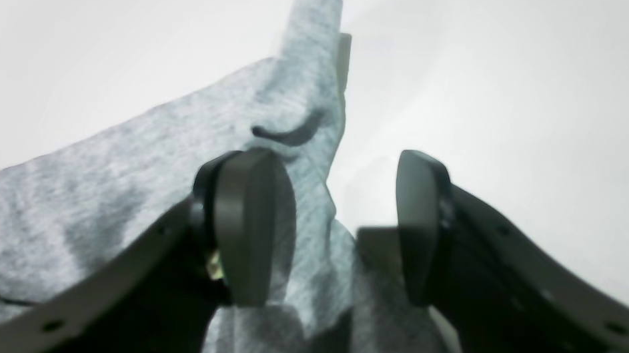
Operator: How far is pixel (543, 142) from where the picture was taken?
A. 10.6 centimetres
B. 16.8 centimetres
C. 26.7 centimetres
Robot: A.
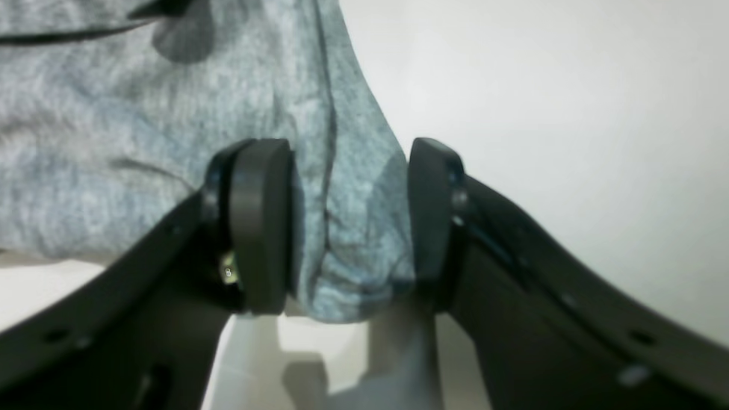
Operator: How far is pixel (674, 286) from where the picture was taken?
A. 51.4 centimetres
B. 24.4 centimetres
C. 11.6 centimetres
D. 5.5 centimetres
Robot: C.
